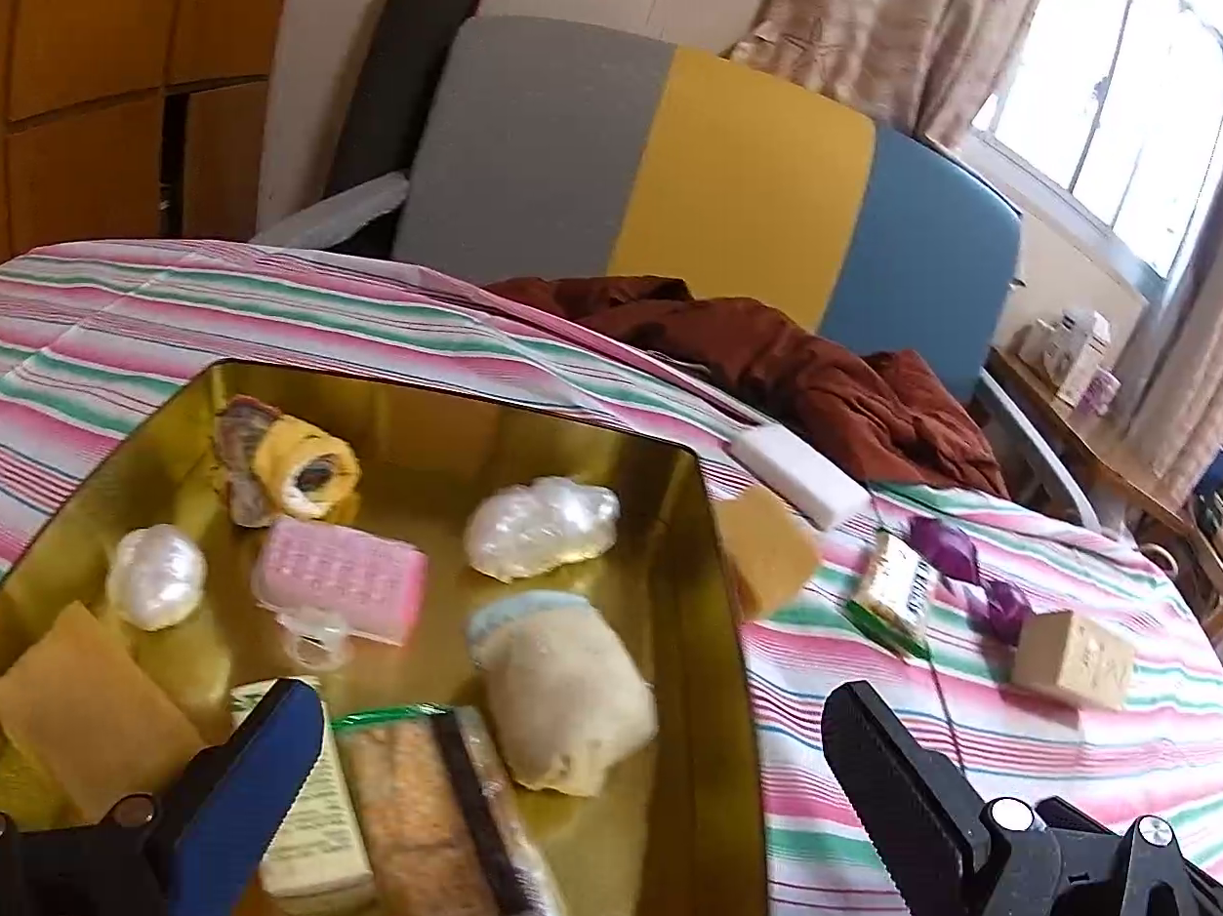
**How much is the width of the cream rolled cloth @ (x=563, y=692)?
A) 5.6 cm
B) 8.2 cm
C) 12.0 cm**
A) 5.6 cm

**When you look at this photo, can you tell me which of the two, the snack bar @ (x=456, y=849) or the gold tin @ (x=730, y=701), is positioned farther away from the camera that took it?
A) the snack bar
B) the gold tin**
B) the gold tin

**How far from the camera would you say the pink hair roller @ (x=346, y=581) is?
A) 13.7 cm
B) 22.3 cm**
B) 22.3 cm

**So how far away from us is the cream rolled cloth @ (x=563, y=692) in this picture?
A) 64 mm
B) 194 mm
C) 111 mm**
B) 194 mm

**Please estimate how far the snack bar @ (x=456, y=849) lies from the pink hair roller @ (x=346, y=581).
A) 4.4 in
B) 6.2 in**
A) 4.4 in

